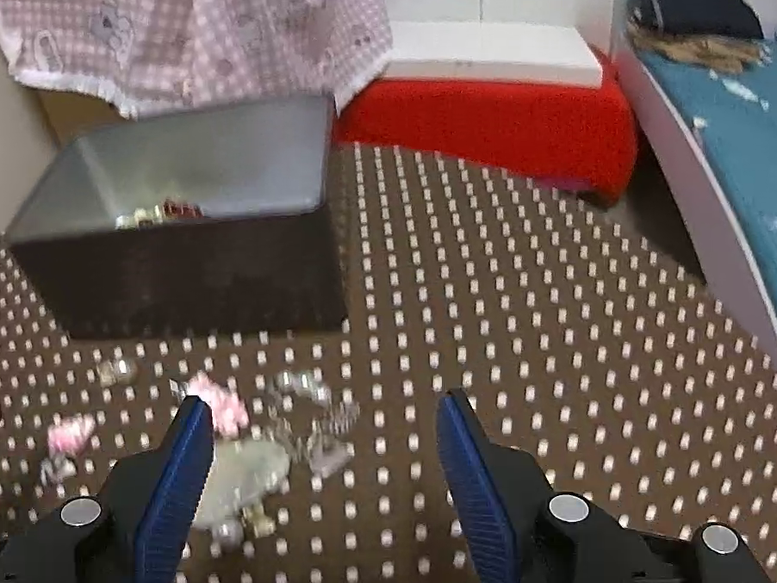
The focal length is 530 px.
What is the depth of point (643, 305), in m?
0.211
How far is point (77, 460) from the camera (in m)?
0.200
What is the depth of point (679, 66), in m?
0.945
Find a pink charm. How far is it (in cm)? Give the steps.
Location: (230, 413)
Edges: (195, 375), (240, 430)
Span in the image = sqrt((240 - 195)^2 + (430 - 375)^2) = 71 px
Actual span ≈ 2.8 cm
Distance from the camera = focal length * actual span / span in the image = 530 * 2.8 / 71 = 20.9 cm
